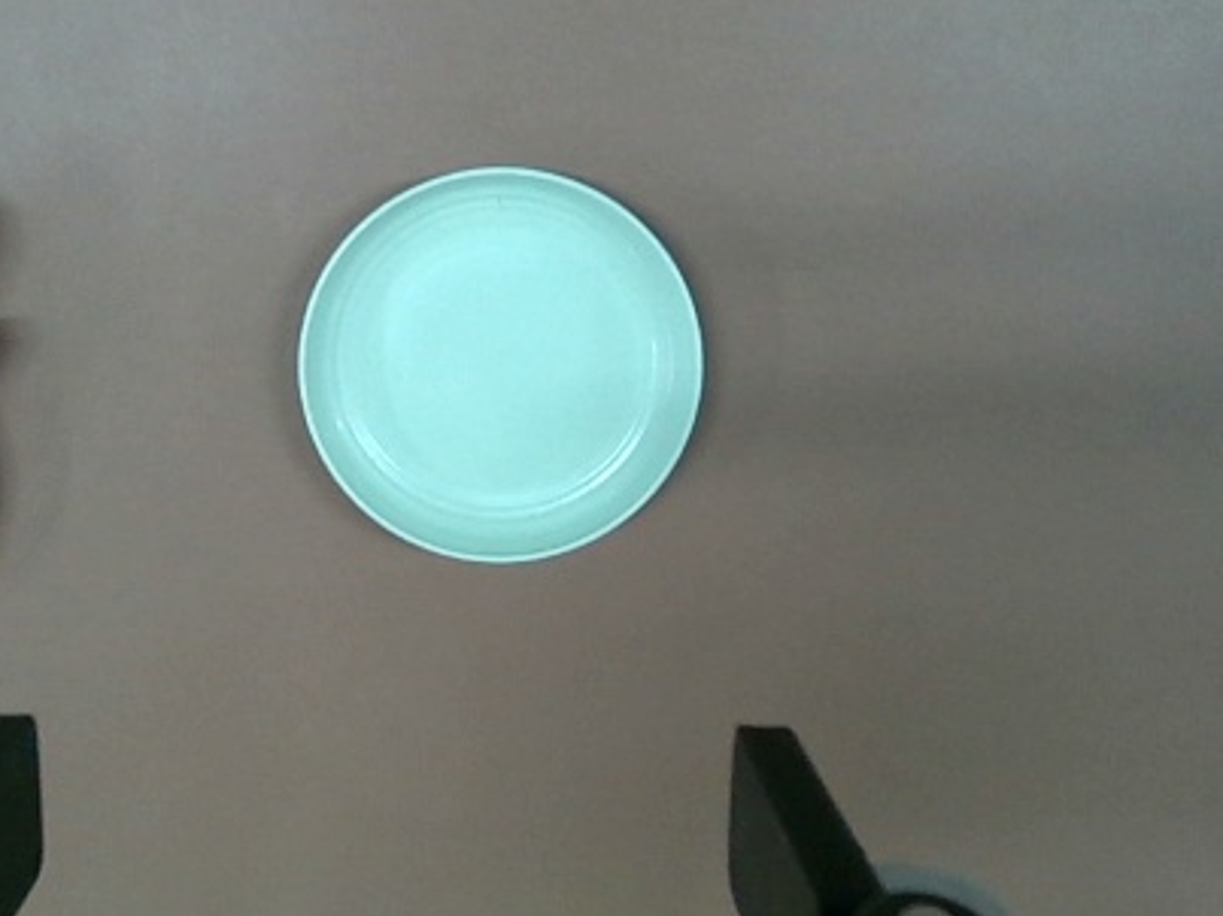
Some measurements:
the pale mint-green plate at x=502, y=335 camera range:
60 cm
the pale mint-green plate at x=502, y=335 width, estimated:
20 cm
